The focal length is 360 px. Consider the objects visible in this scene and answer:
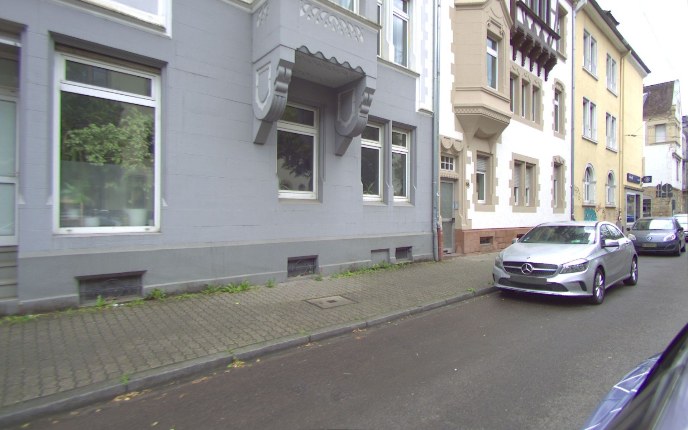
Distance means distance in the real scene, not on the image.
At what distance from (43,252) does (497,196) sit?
12645 mm

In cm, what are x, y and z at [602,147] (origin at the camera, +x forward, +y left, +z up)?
(2112, -1563, 364)

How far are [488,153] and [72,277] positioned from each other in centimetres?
1214

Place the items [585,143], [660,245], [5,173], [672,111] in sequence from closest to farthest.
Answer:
[5,173]
[660,245]
[585,143]
[672,111]

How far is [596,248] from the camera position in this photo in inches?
253

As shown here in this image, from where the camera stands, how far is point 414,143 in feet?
32.5

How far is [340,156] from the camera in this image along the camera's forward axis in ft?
26.6

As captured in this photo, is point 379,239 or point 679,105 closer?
point 379,239

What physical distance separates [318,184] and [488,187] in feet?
25.0

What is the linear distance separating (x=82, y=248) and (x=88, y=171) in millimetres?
1141

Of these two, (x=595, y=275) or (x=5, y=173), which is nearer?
(x=5, y=173)

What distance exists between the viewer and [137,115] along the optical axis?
18.9 feet

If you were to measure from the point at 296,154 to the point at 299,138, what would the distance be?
0.39 m

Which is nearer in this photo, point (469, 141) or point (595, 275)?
point (595, 275)

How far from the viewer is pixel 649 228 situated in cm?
1430

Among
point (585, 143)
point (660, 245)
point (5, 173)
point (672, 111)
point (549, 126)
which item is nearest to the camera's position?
point (5, 173)

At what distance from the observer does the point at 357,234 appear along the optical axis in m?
8.36

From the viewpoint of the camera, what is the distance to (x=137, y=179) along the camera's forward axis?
5.74 metres

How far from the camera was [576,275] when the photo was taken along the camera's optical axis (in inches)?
235

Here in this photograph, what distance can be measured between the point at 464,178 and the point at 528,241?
4361 millimetres

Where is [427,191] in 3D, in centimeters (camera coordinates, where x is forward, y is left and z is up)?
(1019, -253, 55)

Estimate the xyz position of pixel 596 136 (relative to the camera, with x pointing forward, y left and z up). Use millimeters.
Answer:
(20564, -14854, 4156)

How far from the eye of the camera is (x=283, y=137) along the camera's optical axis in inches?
379
